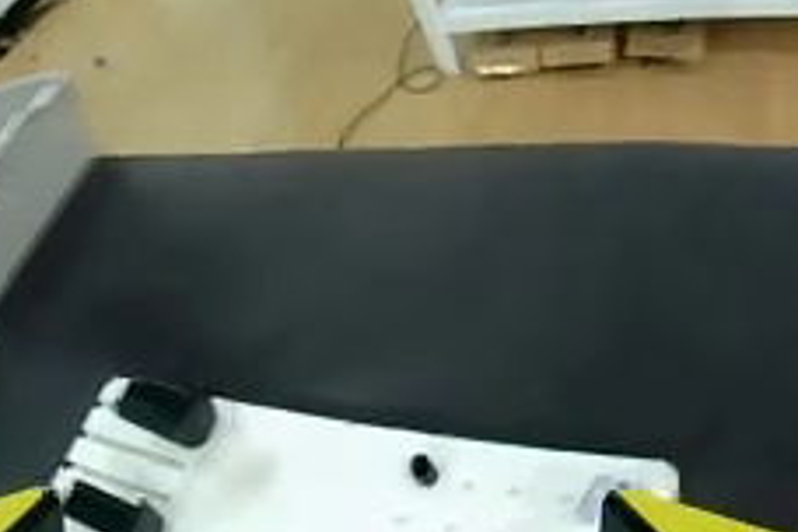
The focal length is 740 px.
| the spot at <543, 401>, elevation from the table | 0 cm |
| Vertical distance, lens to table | 27 cm |
